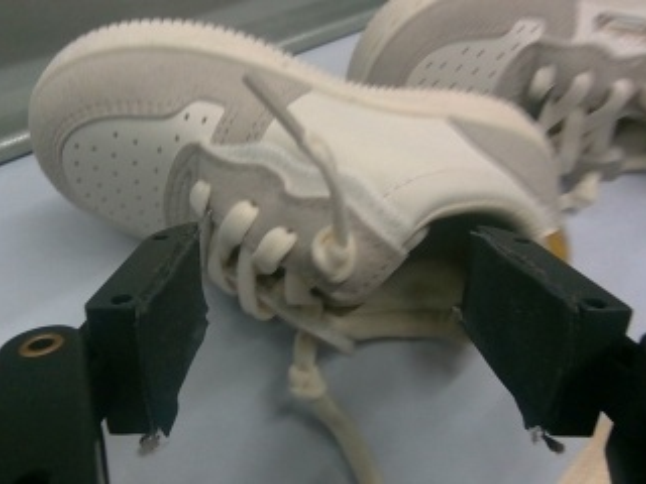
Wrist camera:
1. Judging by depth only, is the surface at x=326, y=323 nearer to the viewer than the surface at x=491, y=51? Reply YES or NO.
YES
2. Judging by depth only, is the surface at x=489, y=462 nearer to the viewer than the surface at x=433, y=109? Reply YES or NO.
NO
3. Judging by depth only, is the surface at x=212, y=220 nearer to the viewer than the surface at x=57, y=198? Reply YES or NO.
YES
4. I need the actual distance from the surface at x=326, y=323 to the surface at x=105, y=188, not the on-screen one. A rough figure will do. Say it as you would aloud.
Eight centimetres
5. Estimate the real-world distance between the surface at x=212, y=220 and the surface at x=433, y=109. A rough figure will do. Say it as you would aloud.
Six centimetres
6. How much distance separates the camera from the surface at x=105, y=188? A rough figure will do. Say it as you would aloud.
Thirteen centimetres
